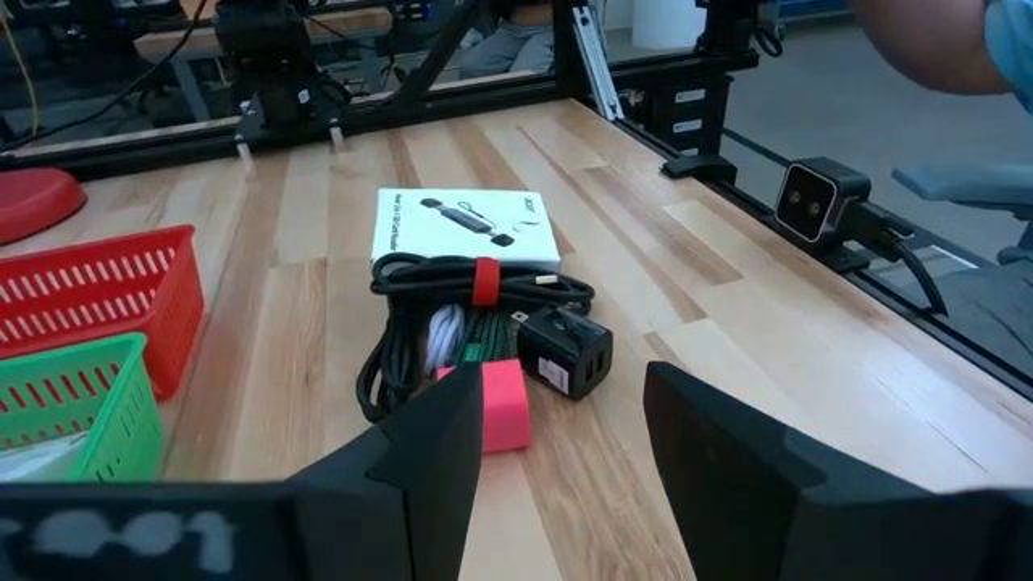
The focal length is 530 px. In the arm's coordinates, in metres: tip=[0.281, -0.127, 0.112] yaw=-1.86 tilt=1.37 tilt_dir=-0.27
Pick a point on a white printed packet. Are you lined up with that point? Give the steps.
White printed packet: pixel (465, 229)
Spot straight below the gripper: below the picture
Offset right in the picture ≈ -0.052 m
Offset up in the picture ≈ 0.232 m
Picture right, in the arm's axes = (cos(yaw), sin(yaw)) = (cos(-1.86), sin(-1.86)) = (-0.285, -0.958)
Picture up, in the arm's axes = (-sin(yaw), cos(yaw)) = (0.958, -0.285)
Move = offset right · picture right + offset up · picture up = -0.052 · (-0.285, -0.958) + 0.232 · (0.958, -0.285) = (0.237, -0.016) m
New position = tip + move = (0.281, -0.127) + (0.237, -0.016) = (0.518, -0.143) m
Length of the move = √(0.237² + (-0.016)²) = 0.238 m
Lined up (within 0.02 m)? 0.238 ≥ 0.02, so no
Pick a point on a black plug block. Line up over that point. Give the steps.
Black plug block: pixel (564, 351)
Spot straight below the gripper: below the picture
Offset right in the picture ≈ 0.005 m
Offset up in the picture ≈ 0.116 m
Picture right, in the arm's axes = (cos(yaw), sin(yaw)) = (cos(-1.86), sin(-1.86)) = (-0.285, -0.958)
Picture up, in the arm's axes = (-sin(yaw), cos(yaw)) = (0.958, -0.285)
Move = offset right · picture right + offset up · picture up = 0.005 · (-0.285, -0.958) + 0.116 · (0.958, -0.285) = (0.110, -0.038) m
New position = tip + move = (0.281, -0.127) + (0.110, -0.038) = (0.391, -0.165) m
Length of the move = √(0.110² + (-0.038)²) = 0.116 m
Already lined up (within 0.02 m)? 0.116 ≥ 0.02, so no
